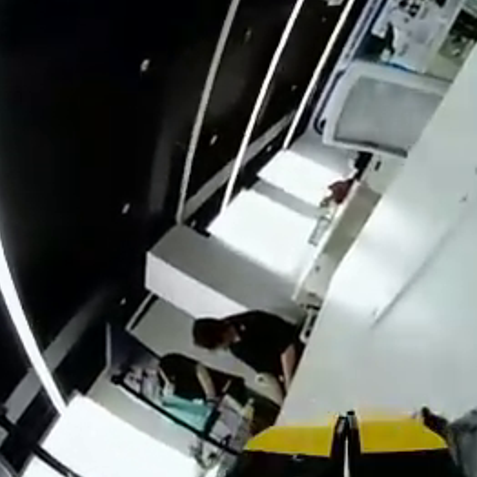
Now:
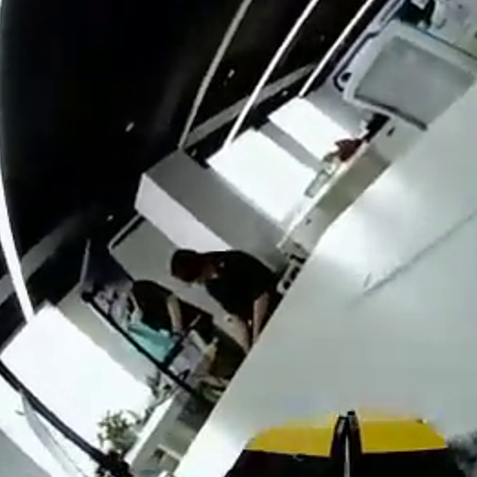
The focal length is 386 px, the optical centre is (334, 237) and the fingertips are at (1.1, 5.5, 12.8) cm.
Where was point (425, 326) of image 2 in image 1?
[433, 341]
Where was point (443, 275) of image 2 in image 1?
[441, 290]
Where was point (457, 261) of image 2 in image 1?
[451, 274]
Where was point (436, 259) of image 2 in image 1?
[432, 277]
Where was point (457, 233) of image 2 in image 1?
[446, 249]
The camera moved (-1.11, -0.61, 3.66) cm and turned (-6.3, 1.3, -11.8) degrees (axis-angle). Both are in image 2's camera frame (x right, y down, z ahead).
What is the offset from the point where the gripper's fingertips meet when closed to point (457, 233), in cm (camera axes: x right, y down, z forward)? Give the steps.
In image 1: (446, 249)
Lens distortion: too large to triangulate
Depth ≈ 34.7 cm
Right of the camera ≈ 11.5 cm
Down from the camera ≈ -0.4 cm
Offset = (right, down, depth) − fingertips = (11.5, -0.4, 34.7) − (1.1, 5.5, 12.8) = (10.4, -5.9, 21.9) cm
If I closed now, would that point be between the fingertips? no
